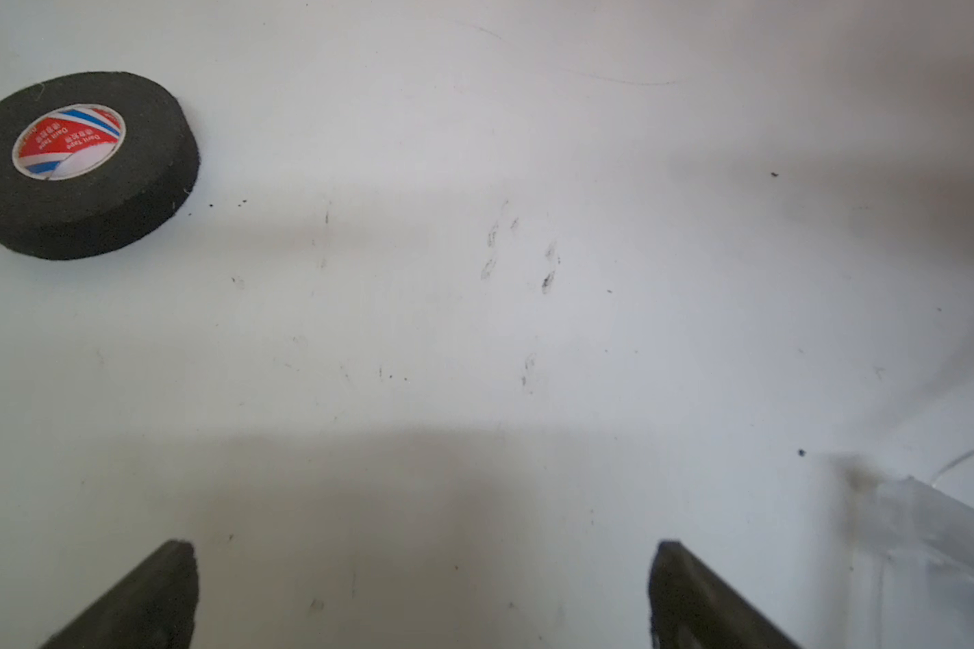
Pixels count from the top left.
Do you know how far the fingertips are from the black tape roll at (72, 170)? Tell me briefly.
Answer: Approximately 19.2 centimeters.
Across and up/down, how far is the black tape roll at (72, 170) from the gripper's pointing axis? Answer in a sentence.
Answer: Move the gripper 13.9 centimeters to the left and 5.2 centimeters up.
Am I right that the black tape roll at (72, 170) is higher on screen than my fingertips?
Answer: Yes.
